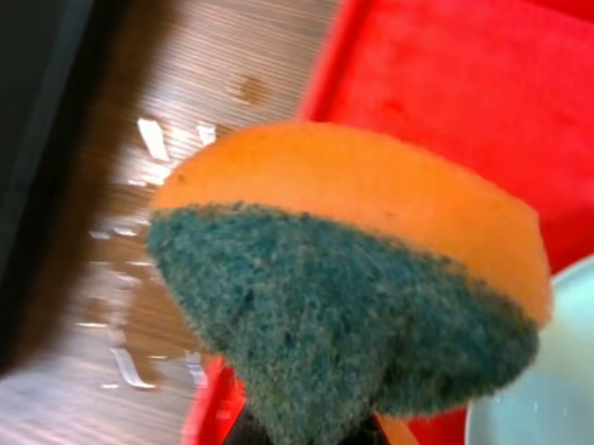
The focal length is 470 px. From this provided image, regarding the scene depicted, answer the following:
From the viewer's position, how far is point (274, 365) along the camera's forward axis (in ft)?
0.203

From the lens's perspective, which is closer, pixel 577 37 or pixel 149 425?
pixel 577 37

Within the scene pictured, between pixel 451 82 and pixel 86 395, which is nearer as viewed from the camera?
pixel 451 82

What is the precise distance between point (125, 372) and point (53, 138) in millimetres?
119

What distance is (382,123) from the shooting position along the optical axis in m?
0.221

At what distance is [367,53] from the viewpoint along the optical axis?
0.728ft

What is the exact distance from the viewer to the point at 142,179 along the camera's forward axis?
0.770 ft

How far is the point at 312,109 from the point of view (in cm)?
21.2

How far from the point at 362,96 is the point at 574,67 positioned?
0.100 meters

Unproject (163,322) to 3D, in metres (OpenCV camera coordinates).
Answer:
(-0.067, 0.050, 0.235)

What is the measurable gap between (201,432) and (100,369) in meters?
0.063

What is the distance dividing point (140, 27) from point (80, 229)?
0.106m

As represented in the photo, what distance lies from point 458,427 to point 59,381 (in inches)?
7.95

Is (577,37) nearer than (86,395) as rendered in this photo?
Yes

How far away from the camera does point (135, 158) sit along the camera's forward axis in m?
0.235

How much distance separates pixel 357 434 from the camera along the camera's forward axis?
0.067 metres

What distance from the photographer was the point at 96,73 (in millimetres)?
224

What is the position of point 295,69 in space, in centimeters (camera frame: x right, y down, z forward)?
(0.0, -7.5, 22.8)

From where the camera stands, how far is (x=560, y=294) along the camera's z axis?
8.18 inches

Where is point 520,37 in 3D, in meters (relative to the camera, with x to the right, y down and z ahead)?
(0.105, -0.087, 0.215)

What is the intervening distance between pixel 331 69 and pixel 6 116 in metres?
0.164
